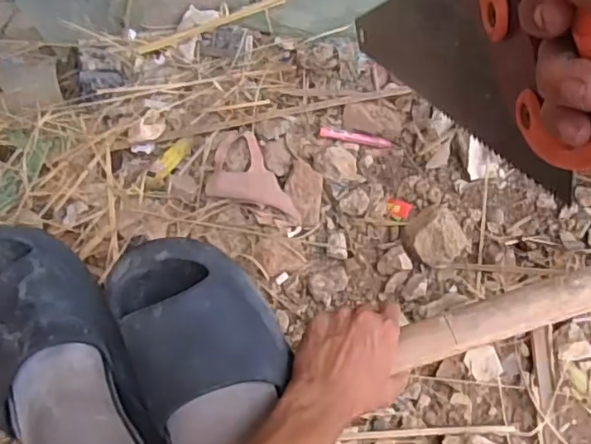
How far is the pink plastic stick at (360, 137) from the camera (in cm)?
81.7
